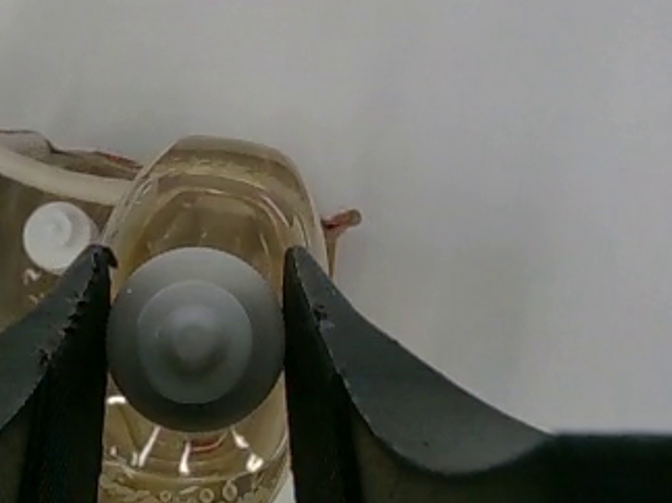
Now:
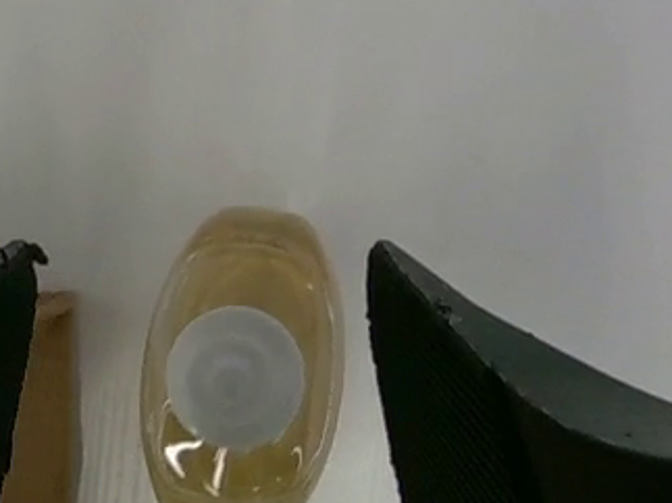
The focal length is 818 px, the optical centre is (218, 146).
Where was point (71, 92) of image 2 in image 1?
[347, 86]
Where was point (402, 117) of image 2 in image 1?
[570, 142]
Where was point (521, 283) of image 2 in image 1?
[637, 263]
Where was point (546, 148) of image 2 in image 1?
[664, 179]
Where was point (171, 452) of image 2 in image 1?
moved
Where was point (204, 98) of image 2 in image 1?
[438, 106]
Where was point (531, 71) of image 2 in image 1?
[660, 127]
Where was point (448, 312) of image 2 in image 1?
on the gripper
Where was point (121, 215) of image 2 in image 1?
[374, 172]
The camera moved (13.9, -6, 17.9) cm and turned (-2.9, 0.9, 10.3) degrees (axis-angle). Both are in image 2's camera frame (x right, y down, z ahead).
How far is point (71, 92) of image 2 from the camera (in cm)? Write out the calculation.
In image 1: (347, 86)
Lens distortion: small
Corrected for the turn = (347, 86) rotated by (2.9, -0.9, -10.3) degrees = (318, 24)
Parallax in x = 318 - 71 = 247 px
Pixels from centre = 318 - 218 = 100 px
Depth = (focal length * move right - pixels from centre * move ahead) / parallax = (818 * 13.9 - 100 * 17.9) / 247 = (11370.2 - 1790) / 247 = 9580.2 / 247 = 38.8 cm
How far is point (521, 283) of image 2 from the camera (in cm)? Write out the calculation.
In image 1: (637, 263)
Lens distortion: small
Corrected for the turn = (637, 263) rotated by (2.9, -0.9, -10.3) degrees = (630, 146)
Parallax in y = 146 - 283 = -137 px
Pixels from centre = 146 - 146 = 0 px
Depth = (focal length * move down - pixels from centre * move ahead) / parallax = (818 * (-6) - 0 * 17.9) / (-137) = (-4908 - 0) / (-137) = -4908 / (-137) = 35.8 cm
